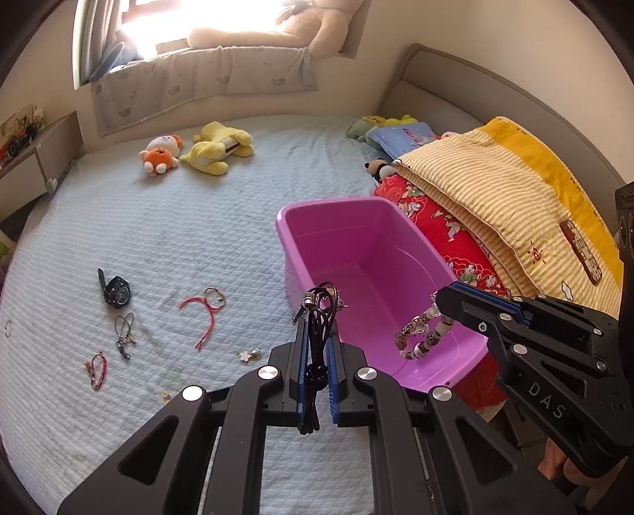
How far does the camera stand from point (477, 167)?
0.425 m

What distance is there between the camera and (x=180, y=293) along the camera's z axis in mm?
449

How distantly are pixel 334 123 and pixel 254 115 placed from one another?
42.6 cm

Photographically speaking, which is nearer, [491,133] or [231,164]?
[491,133]

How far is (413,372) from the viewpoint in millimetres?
439

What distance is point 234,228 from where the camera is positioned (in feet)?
1.928

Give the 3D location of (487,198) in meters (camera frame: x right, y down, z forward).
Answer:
(0.318, -0.124, 0.362)

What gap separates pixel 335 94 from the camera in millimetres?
1136

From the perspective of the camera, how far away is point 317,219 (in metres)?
0.438

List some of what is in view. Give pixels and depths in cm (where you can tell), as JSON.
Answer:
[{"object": "black cord necklace", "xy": [317, 341]}, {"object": "small brooch", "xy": [249, 355], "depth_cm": 40.6}, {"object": "pink tub", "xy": [380, 269], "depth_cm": 53.4}, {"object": "red string bracelet", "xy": [212, 318]}, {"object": "dark cord charm", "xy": [125, 333]}, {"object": "black watch", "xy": [115, 291], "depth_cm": 36.8}]

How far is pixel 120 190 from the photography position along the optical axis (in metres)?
0.591

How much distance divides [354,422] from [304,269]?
26.0 centimetres

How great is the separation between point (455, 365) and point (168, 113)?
4.493 feet

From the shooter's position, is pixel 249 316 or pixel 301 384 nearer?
pixel 301 384

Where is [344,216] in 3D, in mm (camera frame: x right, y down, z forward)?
(52, -94, 463)

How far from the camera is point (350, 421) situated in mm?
67

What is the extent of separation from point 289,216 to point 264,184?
0.387 m

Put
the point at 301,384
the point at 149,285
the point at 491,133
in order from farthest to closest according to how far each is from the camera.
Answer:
1. the point at 491,133
2. the point at 149,285
3. the point at 301,384
